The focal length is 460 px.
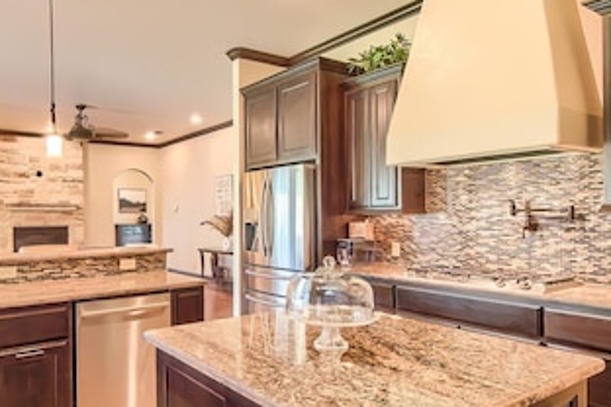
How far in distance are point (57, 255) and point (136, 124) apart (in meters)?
4.85

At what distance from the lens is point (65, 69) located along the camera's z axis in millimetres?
4537

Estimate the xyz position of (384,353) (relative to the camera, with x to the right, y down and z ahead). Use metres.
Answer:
(0.23, 0.48, 1.56)

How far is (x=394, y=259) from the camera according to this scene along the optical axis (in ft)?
13.2

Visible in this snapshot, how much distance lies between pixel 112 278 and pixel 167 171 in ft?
21.0

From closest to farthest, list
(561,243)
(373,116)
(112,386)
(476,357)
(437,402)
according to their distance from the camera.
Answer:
1. (437,402)
2. (476,357)
3. (112,386)
4. (561,243)
5. (373,116)

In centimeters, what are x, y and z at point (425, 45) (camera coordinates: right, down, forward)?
(75, -104, 325)

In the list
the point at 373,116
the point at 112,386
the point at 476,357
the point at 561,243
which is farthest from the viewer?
the point at 373,116

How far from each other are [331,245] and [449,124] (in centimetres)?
136

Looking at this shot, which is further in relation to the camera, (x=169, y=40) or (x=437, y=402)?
(x=169, y=40)

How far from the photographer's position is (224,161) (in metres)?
7.59

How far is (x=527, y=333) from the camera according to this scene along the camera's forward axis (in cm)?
276

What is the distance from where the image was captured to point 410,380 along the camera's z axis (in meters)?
1.32

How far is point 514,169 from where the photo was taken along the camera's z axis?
11.0 ft

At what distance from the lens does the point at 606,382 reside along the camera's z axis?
8.22 feet

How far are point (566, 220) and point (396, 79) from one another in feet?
4.74

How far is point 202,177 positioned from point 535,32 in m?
6.20

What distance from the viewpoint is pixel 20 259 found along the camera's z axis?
281 centimetres

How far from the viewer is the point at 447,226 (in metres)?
3.69

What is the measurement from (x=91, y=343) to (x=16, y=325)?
441mm

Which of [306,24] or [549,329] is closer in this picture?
[549,329]

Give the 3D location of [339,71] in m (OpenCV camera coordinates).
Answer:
(0.23, -1.10, 3.96)

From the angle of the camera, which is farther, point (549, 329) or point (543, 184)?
point (543, 184)
